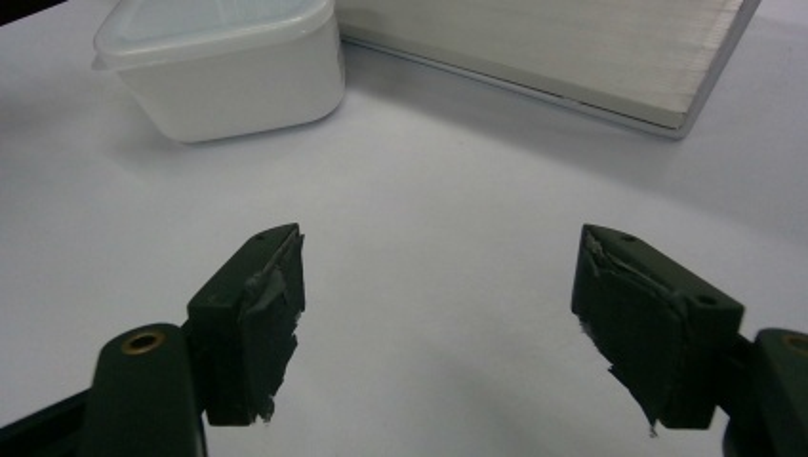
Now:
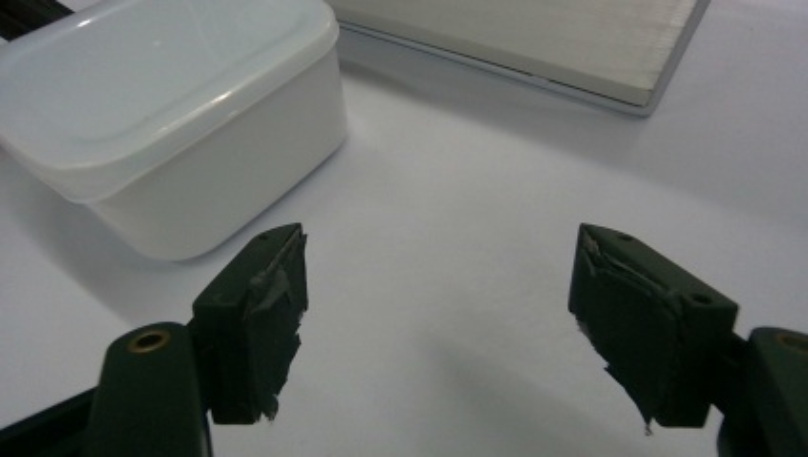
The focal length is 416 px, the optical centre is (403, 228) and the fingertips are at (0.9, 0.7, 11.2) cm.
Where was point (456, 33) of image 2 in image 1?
[484, 55]
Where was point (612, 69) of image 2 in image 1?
[645, 92]
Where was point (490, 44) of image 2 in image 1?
[519, 67]
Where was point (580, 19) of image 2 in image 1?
[611, 43]
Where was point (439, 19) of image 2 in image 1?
[466, 42]
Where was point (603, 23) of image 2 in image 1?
[635, 46]
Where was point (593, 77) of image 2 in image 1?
[626, 100]
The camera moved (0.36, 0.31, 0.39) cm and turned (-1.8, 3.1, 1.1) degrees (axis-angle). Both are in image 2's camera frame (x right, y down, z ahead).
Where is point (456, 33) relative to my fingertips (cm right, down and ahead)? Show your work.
Match in image 1: (484, 55)
Lens distortion: small
Corrected for the turn = (484, 55) rotated by (1.8, -3.1, -1.1) degrees = (458, 40)
Shift in y = 40 - 33 = 7 px, too small to triangulate
Estimated depth ≈ 24.4 cm
Right of the camera = (x - centre x) · depth / focal length = (456 - 403) · 24.4 / 416 = 3.1 cm
Down from the camera = (y - centre y) · depth / focal length = (33 - 228) · 24.4 / 416 = -11.4 cm
From the fingertips = (right, down, depth) - fingertips = (3.1, -11.4, 24.4) - (0.9, 0.7, 11.2) = (2.2, -12.1, 13.2) cm
Between the fingers? no
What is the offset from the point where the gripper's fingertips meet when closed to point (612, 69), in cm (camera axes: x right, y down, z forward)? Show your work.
Match in image 1: (645, 92)
Lens distortion: small
Corrected for the turn = (645, 92) rotated by (1.8, -3.1, -1.1) degrees = (615, 77)
Shift in y = 77 - 69 = 8 px, too small to triangulate
Estimated depth ≈ 21.4 cm
Right of the camera ≈ 10.9 cm
Down from the camera ≈ -8.3 cm
From the fingertips = (right, down, depth) - fingertips = (10.9, -8.3, 21.4) - (0.9, 0.7, 11.2) = (10.0, -9.0, 10.2) cm
Between the fingers? no
